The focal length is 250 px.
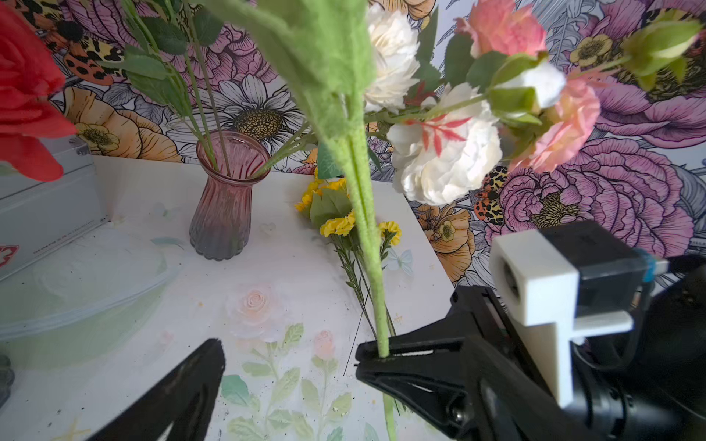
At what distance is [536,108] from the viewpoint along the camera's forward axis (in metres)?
0.11

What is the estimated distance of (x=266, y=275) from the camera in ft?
1.63

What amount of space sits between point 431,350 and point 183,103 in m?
0.35

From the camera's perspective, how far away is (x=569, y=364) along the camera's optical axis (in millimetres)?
121

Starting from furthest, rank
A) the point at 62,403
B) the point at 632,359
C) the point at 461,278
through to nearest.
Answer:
1. the point at 461,278
2. the point at 62,403
3. the point at 632,359

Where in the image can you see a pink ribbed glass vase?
(225, 198)

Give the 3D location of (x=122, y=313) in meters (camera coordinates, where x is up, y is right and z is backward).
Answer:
(-0.138, -0.327, -0.364)

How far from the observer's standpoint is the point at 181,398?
0.236 ft

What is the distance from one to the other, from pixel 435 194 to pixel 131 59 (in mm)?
308

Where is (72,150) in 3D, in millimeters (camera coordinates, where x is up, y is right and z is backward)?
(74, -340, -308)

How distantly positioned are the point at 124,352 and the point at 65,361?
0.06 metres

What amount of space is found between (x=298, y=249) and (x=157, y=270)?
10.10 inches

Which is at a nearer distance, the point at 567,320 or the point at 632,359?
the point at 567,320

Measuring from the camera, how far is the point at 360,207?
10.9cm

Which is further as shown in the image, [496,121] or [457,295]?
[457,295]

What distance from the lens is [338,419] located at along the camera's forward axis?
41.1 centimetres

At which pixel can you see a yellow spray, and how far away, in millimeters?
(337,225), 543 millimeters

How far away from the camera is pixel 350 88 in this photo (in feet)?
0.26

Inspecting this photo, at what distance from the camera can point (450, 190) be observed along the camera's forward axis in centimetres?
16.2
